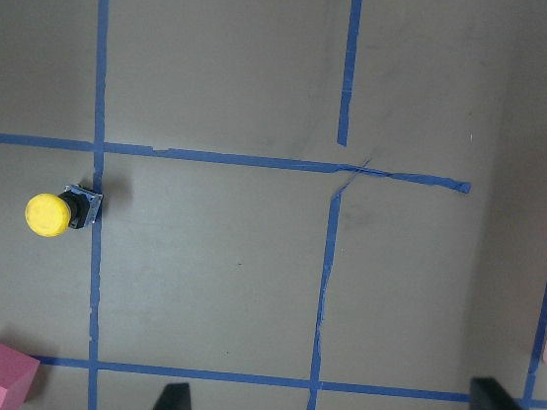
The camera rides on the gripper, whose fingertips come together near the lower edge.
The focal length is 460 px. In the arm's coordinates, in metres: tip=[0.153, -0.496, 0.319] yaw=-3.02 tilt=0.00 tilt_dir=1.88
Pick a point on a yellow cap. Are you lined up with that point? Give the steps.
Yellow cap: pixel (48, 214)
Going straight down, the gripper lands at: (307, 248)
Error right in the picture ≈ -0.223 m
Error up in the picture ≈ 0.047 m
Picture right, in the arm's axes = (cos(yaw), sin(yaw)) = (cos(-3.02), sin(-3.02)) = (-0.993, -0.121)
Picture up, in the arm's axes = (-sin(yaw), cos(yaw)) = (0.121, -0.993)
Move = error right · picture right + error up · picture up = -0.223 · (-0.993, -0.121) + 0.047 · (0.121, -0.993) = (0.227, -0.020) m
Goal = tip + move = (0.153, -0.496) + (0.227, -0.020) = (0.380, -0.516) m
Length of the move = √(0.227² + (-0.020)²) = 0.228 m
Lined up (within 0.02 m)? 0.228 ≥ 0.02, so no
